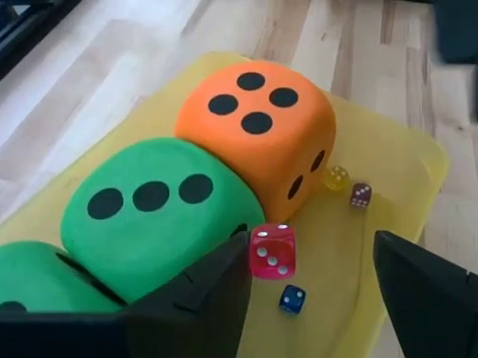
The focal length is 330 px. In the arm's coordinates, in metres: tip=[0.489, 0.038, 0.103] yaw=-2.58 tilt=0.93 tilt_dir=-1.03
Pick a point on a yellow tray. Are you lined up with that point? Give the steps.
Yellow tray: pixel (404, 166)
Going straight down, the gripper lands at: (300, 315)
Gap right in the image ≈ 0.090 m
Gap up in the image ≈ 0.116 m
Image right, in the arm's axes = (cos(yaw), sin(yaw)) = (cos(-2.58), sin(-2.58)) = (-0.846, -0.533)
Image up, in the arm's axes = (-sin(yaw), cos(yaw)) = (0.533, -0.846)
Move = gap right · image right + gap up · image up = 0.090 · (-0.846, -0.533) + 0.116 · (0.533, -0.846) = (-0.014, -0.146) m
Goal = tip + move = (0.489, 0.038) + (-0.014, -0.146) = (0.475, -0.108) m
Length of the move = √((-0.014)² + (-0.146)²) = 0.147 m
Lined up (within 0.02 m)? 0.147 ≥ 0.02, so no
